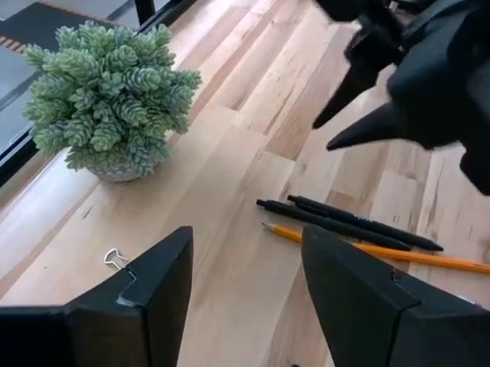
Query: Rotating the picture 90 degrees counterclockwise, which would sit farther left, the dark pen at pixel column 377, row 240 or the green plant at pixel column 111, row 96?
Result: the green plant
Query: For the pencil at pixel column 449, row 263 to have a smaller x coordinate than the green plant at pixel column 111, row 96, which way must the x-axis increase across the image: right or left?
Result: left
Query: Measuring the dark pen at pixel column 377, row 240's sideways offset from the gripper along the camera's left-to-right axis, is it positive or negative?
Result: positive
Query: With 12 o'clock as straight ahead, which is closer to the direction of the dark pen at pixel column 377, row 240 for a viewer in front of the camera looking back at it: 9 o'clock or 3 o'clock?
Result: 9 o'clock
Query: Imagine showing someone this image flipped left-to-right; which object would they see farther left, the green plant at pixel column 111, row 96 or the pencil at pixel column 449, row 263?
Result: the pencil
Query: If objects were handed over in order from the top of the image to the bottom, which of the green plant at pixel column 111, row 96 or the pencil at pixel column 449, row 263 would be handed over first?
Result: the green plant
